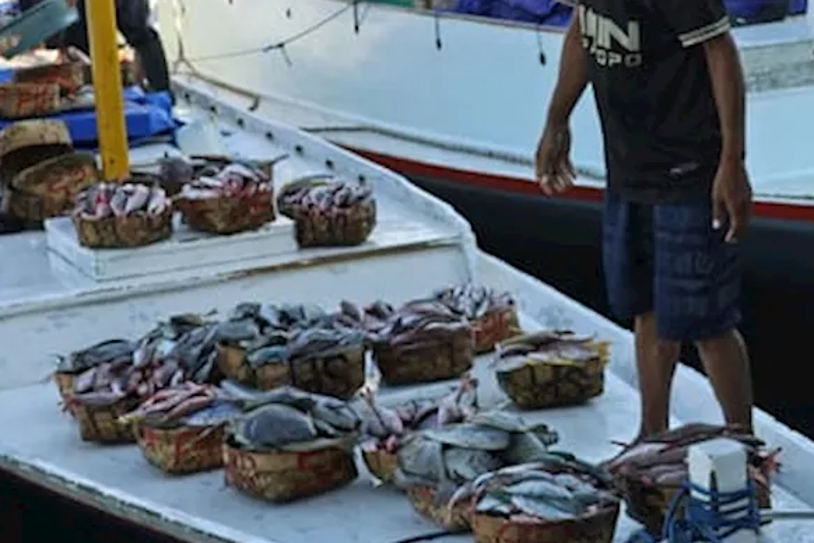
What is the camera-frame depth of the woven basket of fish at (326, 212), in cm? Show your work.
Opposite edges: (276, 206), (377, 206)
Real size across the view ≈ 38.4 cm
Size in pixels = 377 - 276 = 101 px
Focal length ≈ 1890 px
Depth = focal length × real size / size in pixels = 1890 × 38.4 / 101 = 718.6 cm
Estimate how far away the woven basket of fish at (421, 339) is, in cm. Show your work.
Opposite edges: (369, 346), (475, 346)
Real size across the view ≈ 35.2 cm
Size in pixels = 475 - 369 = 106 px
Depth = focal length × real size / size in pixels = 1890 × 35.2 / 106 = 627.6 cm
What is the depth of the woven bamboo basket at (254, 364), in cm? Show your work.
Opposite edges: (218, 365), (290, 368)
Real size across the view ≈ 23.3 cm
Size in pixels = √((290 - 218)² + (368 - 365)²) = 72 px
Depth = focal length × real size / size in pixels = 1890 × 23.3 / 72 = 611.6 cm
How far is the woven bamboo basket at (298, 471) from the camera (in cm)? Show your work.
Opposite edges: (223, 473), (357, 470)
Real size across the view ≈ 38.9 cm
Size in pixels = √((357 - 223)² + (473 - 470)²) = 134 px
Depth = focal length × real size / size in pixels = 1890 × 38.9 / 134 = 548.7 cm
